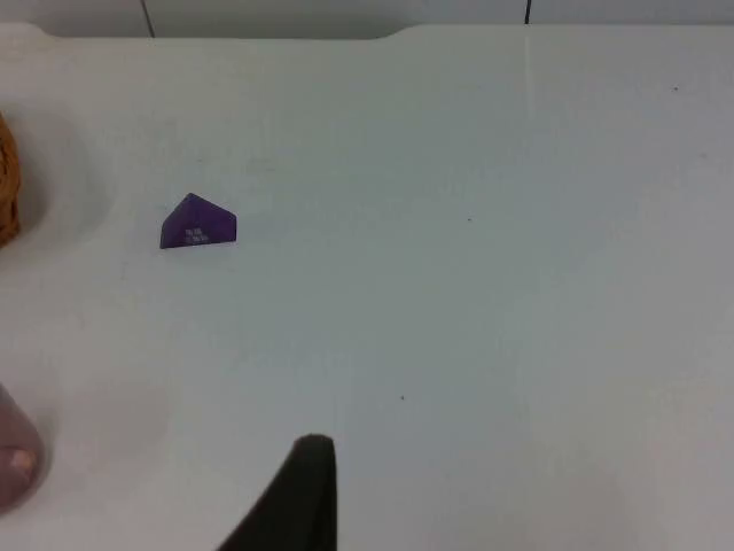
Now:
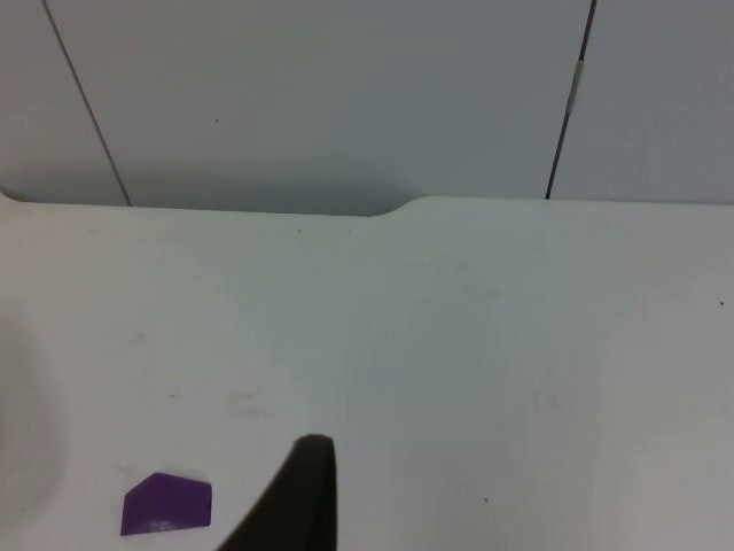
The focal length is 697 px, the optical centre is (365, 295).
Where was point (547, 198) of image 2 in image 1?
[526, 22]
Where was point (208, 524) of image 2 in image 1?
[233, 240]
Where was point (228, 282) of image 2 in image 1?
[244, 88]
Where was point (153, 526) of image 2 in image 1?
[188, 234]
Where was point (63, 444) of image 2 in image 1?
[107, 193]
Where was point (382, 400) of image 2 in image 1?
[380, 160]
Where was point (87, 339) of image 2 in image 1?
[123, 126]
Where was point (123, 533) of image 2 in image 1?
[162, 246]
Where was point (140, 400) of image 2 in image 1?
[171, 164]
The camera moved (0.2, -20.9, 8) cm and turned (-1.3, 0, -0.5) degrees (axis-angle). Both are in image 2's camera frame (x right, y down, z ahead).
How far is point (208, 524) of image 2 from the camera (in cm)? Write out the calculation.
Same point in image 1: (233, 240)
Lens distortion: small
Without the rotation = (233, 240) rotated by (1.3, 0, 0.5) degrees = (233, 223)
Shift in y = 223 − 524 = -301 px
Pixels from centre = 223 − 295 = -72 px
Depth = (focal length × move down − pixels from centre × move ahead) / shift = (697 × (-20.9) − (-72) × 8) / (-301) = (-14567.3 − (-576)) / (-301) = -13991.3 / (-301) = 46.5 cm
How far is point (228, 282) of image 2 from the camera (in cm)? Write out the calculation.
Same point in image 1: (244, 88)
Lens distortion: small
Without the rotation = (244, 88) rotated by (1.3, 0, 0.5) degrees = (245, 70)
Shift in y = 70 − 282 = -212 px
Pixels from centre = 70 − 295 = -225 px
Depth = (focal length × move down − pixels from centre × move ahead) / shift = (697 × (-20.9) − (-225) × 8) / (-212) = (-14567.3 − (-1800)) / (-212) = -12767.3 / (-212) = 60.2 cm
